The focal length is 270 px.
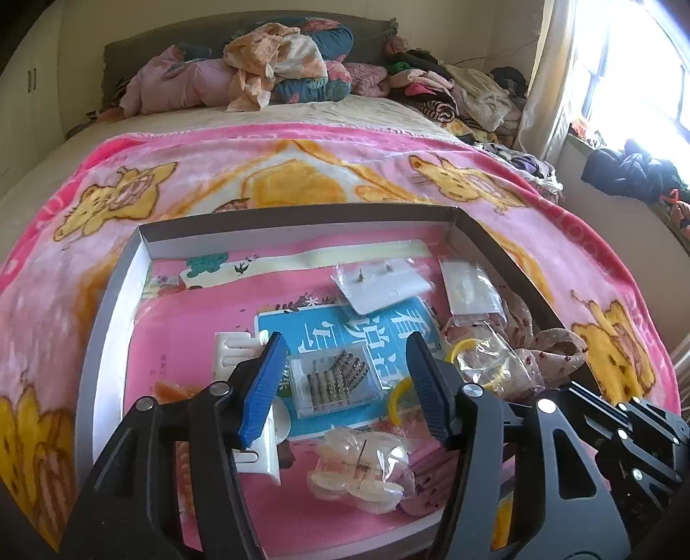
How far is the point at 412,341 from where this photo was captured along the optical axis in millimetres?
108

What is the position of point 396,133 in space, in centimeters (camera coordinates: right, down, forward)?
(12.6, -34.1, 57.2)

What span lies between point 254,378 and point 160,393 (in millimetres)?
67

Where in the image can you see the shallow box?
[107,302]

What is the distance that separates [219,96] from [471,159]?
90.7 centimetres

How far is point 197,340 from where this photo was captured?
0.478ft

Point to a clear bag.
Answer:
[479,361]

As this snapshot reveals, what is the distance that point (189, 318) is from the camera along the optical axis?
0.512 feet

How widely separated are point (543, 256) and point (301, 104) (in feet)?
3.026

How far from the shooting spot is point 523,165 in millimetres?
1050

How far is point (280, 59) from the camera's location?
2.380 feet

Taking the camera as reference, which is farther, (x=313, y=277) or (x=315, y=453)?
(x=313, y=277)

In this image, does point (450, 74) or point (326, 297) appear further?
point (450, 74)

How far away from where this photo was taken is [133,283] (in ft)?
0.490

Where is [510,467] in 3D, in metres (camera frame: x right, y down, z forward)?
(0.096, 0.112, 0.099)

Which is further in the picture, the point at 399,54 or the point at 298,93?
the point at 399,54

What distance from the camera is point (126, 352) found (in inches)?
4.86

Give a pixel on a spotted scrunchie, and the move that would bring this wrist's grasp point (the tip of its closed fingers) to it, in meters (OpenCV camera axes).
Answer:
(556, 348), offset (0.149, 0.017, 0.007)

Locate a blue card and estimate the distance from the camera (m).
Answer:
(388,326), 0.172 m

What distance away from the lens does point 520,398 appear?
0.367 feet

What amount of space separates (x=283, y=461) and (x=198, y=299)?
12.3 cm
